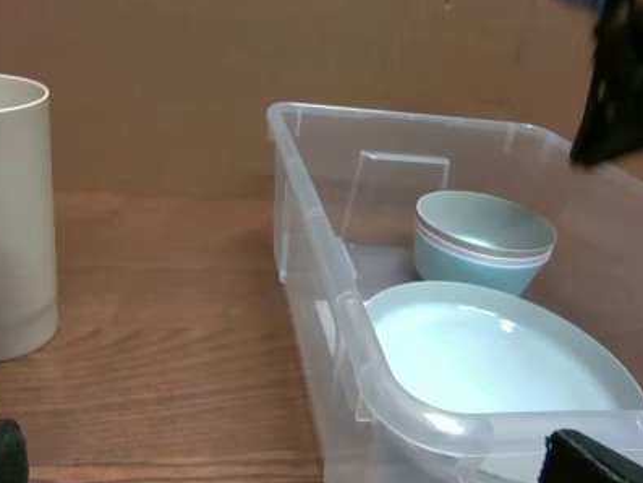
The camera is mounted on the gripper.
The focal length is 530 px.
less depth (the point at column 522, row 268 vs the point at column 151, row 96)	The point at column 522, row 268
far object the point at column 473, row 148 vs the point at column 229, row 415	The point at column 473, row 148
measured depth of the point at column 413, row 277	50.0 centimeters
the point at column 595, row 185 range from camera	45.3 centimeters
the point at column 151, row 96 / the point at column 473, row 148 distance	33.3 centimeters
the point at column 55, row 39 camera range	50.3 centimeters
distance from the point at column 229, row 415 to the point at column 413, row 277	24.1 centimeters
the point at column 55, row 39 to the point at column 522, row 268 dist	47.9 centimeters
